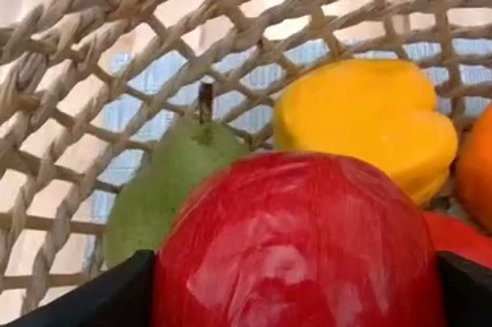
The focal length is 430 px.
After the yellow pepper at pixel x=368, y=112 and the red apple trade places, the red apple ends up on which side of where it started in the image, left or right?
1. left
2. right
2. right
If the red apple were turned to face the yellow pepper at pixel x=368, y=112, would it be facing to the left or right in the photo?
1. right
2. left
1. right
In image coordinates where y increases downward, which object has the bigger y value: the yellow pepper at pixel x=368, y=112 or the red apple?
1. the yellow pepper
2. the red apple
2. the red apple
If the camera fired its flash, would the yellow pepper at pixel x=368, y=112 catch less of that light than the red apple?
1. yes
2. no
1. yes
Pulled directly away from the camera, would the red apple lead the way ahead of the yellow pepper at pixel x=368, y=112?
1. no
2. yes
1. no
